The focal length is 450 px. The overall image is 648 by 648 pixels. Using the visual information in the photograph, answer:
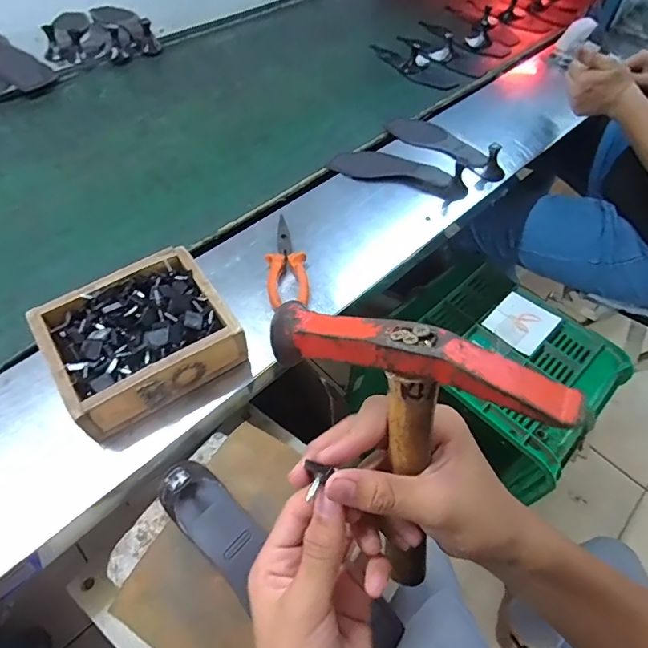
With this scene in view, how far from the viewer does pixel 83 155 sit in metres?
0.740

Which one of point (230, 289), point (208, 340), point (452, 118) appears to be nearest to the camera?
point (208, 340)

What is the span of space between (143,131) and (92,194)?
0.570 ft

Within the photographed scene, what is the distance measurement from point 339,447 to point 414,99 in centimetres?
89.7

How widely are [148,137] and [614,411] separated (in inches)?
55.90

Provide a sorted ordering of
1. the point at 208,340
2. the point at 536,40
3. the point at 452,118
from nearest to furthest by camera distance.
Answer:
the point at 208,340, the point at 452,118, the point at 536,40

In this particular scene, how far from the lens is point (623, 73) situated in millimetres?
704

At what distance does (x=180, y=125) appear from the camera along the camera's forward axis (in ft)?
2.642

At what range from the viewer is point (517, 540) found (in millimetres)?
257

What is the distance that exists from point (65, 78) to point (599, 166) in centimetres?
108.4

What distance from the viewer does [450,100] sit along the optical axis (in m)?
0.909

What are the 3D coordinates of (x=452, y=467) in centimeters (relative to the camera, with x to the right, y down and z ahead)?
(7.1, 8.0, 24.7)

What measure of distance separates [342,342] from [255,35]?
1078 mm

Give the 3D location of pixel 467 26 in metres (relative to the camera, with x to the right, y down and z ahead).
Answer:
(0.358, -0.740, 1.113)

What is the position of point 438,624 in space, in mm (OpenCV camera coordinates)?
(133, 349, 519)

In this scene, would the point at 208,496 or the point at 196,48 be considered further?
the point at 196,48

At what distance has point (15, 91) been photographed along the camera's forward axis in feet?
2.697

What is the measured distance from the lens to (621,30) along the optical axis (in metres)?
1.055

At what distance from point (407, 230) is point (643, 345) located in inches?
25.79

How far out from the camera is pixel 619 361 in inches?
31.93

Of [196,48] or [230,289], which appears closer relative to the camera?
[230,289]

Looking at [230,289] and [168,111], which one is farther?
[168,111]

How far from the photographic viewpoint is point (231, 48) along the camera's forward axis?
3.324 feet
